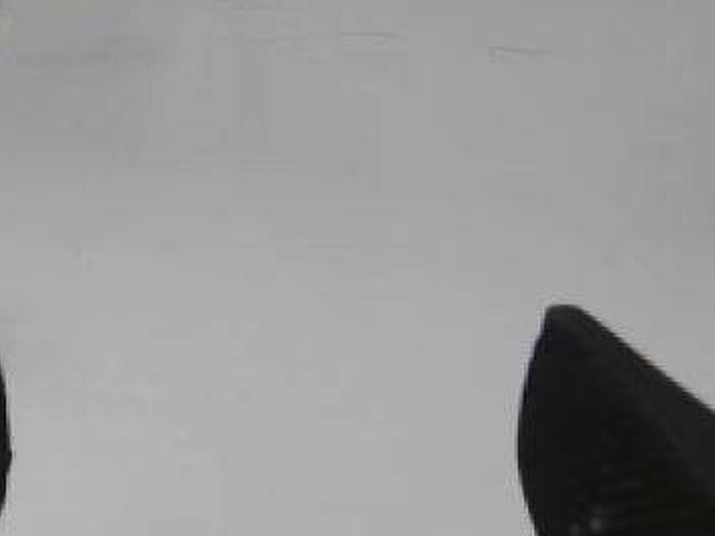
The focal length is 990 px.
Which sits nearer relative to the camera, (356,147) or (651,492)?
(651,492)

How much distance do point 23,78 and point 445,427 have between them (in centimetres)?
22.8

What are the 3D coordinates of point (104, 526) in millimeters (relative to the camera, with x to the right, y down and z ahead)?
(-78, 79, 309)

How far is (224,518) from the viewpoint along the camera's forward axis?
315 mm

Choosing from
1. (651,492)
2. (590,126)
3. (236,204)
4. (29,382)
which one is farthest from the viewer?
(590,126)

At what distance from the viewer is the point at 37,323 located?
34.5 centimetres

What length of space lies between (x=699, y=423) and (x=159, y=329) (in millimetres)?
273

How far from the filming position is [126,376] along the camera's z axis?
1.110ft

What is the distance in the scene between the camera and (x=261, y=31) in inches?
17.53

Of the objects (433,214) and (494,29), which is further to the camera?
(494,29)

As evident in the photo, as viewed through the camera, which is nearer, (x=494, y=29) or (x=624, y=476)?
(x=624, y=476)

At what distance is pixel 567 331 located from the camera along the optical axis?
115mm

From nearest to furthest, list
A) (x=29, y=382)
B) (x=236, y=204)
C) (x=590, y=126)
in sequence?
(x=29, y=382) < (x=236, y=204) < (x=590, y=126)

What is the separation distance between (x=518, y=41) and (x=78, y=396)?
0.257m

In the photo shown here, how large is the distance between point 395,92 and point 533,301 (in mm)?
115

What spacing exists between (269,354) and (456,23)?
0.198m

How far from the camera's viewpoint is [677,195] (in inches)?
16.32

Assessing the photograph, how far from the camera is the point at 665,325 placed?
37.7 cm

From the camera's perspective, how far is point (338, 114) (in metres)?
0.420

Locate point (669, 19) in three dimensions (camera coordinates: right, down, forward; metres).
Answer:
(0.147, -0.118, 0.479)

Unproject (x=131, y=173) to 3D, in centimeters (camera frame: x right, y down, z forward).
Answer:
(-9.0, -3.7, 38.9)

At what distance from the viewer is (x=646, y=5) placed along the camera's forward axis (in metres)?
0.483

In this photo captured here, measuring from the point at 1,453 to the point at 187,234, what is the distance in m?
0.262
